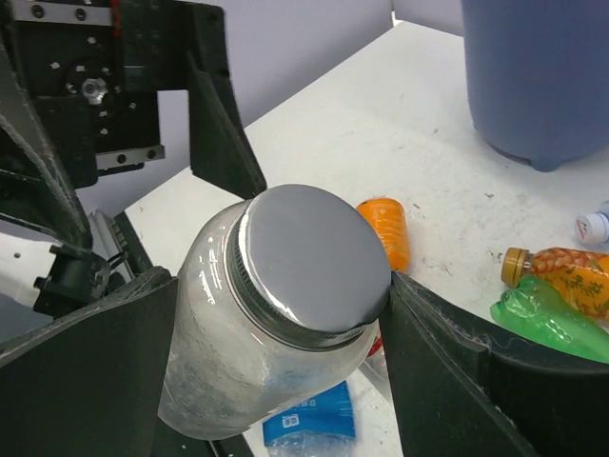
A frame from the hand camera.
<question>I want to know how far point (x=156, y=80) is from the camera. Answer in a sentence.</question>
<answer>Point (x=156, y=80) lies at roughly 235 mm from the camera.</answer>
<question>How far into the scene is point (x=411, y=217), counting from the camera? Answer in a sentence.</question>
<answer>From the viewpoint of this photo, point (x=411, y=217) is 562 mm away.</answer>
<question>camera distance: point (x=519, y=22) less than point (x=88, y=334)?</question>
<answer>No</answer>
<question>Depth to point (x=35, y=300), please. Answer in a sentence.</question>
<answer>Measured from the camera, point (x=35, y=300) is 453 mm away.</answer>
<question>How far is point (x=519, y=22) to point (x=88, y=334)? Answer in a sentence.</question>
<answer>The segment joining point (x=519, y=22) and point (x=88, y=334) has a length of 472 mm.</answer>
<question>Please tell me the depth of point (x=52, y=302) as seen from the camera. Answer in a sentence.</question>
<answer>The range from the camera to point (x=52, y=302) is 455 mm.</answer>
